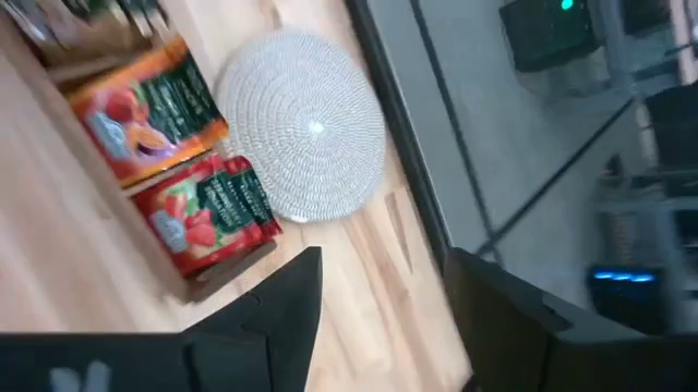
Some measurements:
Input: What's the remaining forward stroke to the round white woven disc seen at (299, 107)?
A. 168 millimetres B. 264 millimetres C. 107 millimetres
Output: B
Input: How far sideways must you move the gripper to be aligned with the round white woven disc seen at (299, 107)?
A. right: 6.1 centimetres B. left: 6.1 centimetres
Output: B
